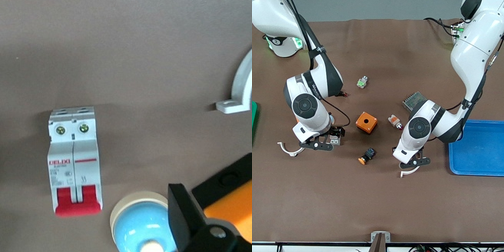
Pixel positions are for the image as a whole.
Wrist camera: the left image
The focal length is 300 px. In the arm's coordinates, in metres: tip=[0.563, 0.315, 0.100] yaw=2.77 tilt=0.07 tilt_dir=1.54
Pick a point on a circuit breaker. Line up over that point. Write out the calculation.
Circuit breaker: pixel (74, 157)
Where the gripper would land: (82, 157)
Offset right in the image: about -0.005 m
Offset up in the image: about 0.000 m
Image right, in the arm's axes = (cos(yaw), sin(yaw)) = (cos(2.77), sin(2.77)) = (-0.932, 0.363)
Image up, in the arm's axes = (-sin(yaw), cos(yaw)) = (-0.363, -0.932)
Move = offset right * image right + offset up * image up = -0.005 * (-0.932, 0.363) + 0.000 * (-0.363, -0.932) = (0.005, -0.002) m
Target = tip + move = (0.563, 0.315) + (0.005, -0.002) = (0.568, 0.313) m
Length of the move = sqrt(0.005^2 + (-0.002)^2) = 0.005 m
Already lined up (within 0.02 m)? 0.005 < 0.02, so yes
